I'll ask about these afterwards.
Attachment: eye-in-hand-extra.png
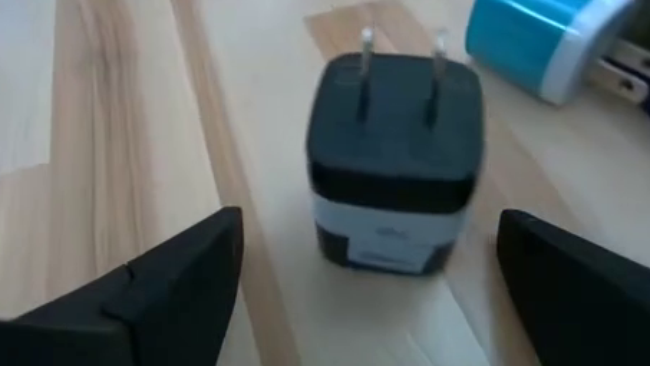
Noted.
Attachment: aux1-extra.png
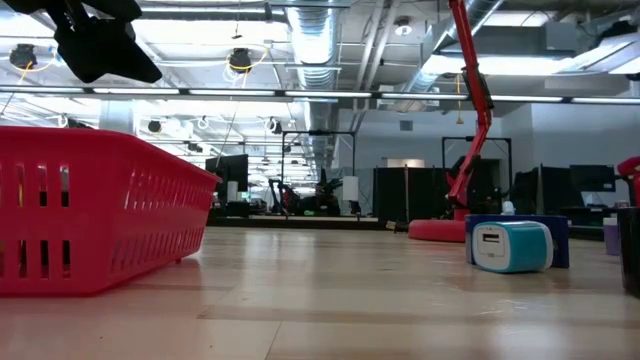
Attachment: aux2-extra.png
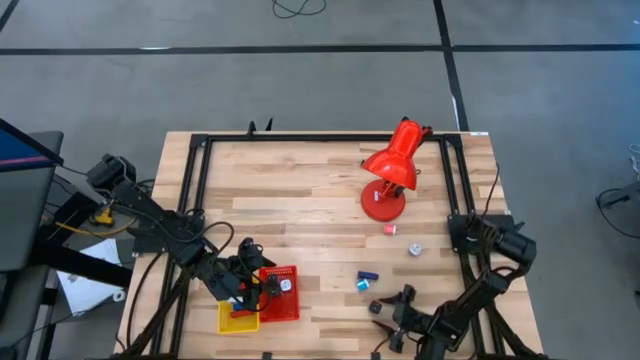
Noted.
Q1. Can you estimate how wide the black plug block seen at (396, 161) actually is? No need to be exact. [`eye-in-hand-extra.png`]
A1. Around 29 millimeters.

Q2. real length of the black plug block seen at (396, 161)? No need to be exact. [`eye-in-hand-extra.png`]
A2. Around 45 millimeters.

